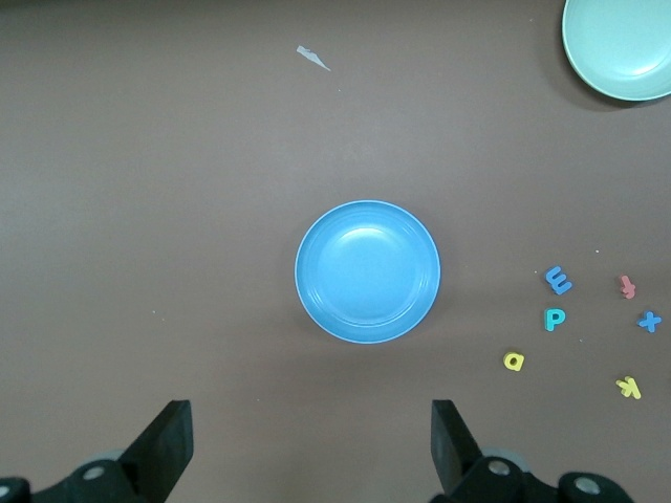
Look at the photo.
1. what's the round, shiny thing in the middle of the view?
It's a blue plate.
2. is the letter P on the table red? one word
Blue
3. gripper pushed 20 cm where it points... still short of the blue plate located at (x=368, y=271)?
Yes
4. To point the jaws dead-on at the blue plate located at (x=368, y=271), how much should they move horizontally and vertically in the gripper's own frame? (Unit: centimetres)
Right by 5.1 cm, then up by 0.4 cm
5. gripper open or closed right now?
The gripper is open.
